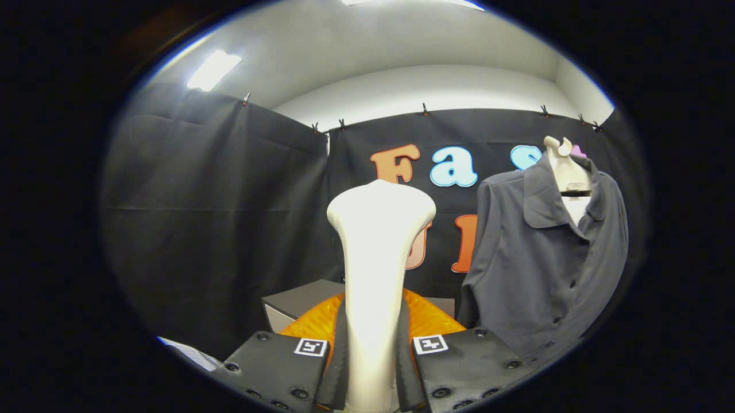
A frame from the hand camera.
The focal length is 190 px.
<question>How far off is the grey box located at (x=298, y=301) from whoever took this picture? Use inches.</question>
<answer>Approximately 19.6 in.</answer>
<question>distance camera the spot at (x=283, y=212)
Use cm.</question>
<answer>It's 84.4 cm away.</answer>
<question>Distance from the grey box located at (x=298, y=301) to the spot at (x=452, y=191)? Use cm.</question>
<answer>Looks like 85.2 cm.</answer>
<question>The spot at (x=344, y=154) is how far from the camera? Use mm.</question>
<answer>The camera is 1167 mm from the spot at (x=344, y=154).</answer>
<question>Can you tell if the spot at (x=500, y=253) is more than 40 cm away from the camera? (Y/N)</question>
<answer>N</answer>
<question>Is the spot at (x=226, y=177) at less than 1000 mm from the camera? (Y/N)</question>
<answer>Y</answer>
